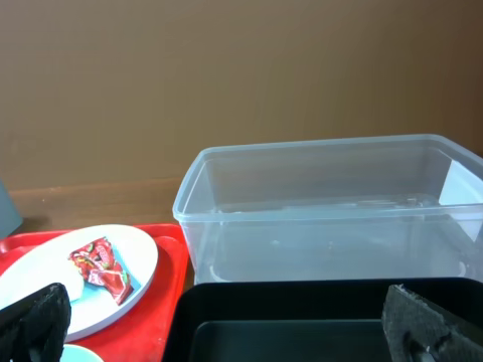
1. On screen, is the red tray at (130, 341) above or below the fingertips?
below
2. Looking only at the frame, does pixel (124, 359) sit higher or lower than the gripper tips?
lower
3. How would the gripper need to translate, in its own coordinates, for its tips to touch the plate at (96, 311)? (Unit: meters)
left: 0.138 m / down: 0.197 m / forward: 0.181 m
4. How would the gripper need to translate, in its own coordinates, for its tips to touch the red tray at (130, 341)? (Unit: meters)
left: 0.092 m / down: 0.197 m / forward: 0.145 m
